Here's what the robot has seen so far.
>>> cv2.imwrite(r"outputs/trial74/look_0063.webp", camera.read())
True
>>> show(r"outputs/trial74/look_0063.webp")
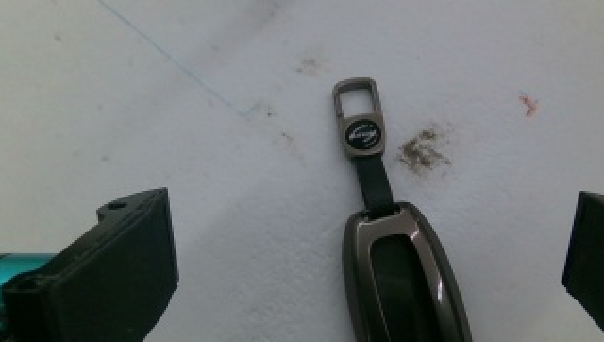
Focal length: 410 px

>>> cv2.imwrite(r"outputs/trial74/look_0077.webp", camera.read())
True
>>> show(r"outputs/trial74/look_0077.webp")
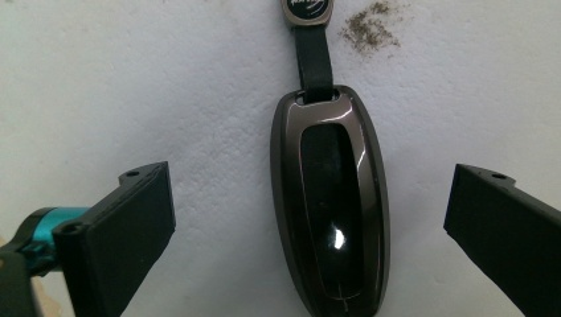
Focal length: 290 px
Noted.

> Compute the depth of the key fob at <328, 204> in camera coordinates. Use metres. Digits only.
0.11
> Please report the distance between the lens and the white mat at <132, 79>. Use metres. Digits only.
0.12
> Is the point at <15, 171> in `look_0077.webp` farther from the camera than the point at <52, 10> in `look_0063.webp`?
no
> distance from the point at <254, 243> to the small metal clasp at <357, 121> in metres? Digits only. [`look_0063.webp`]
0.07
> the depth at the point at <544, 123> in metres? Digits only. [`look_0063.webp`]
0.18
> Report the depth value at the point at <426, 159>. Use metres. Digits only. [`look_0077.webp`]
0.12
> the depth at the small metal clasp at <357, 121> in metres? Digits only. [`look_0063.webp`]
0.19
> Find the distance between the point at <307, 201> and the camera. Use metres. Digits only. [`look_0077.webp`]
0.10
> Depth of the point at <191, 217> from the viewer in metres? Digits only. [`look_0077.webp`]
0.12
